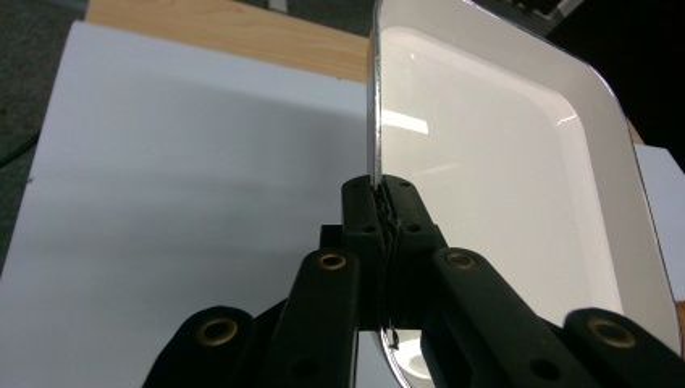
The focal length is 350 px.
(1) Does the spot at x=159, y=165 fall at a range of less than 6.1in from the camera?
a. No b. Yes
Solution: a
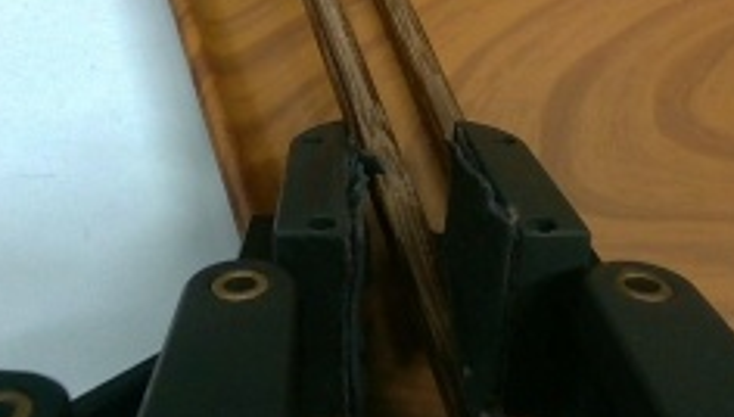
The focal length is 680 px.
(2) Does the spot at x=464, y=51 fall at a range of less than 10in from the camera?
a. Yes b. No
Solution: a
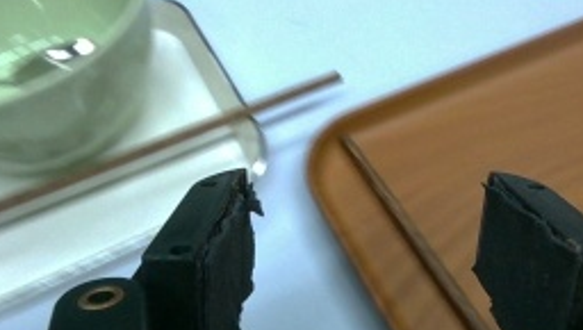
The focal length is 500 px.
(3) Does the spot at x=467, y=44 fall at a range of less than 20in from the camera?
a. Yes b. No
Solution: a
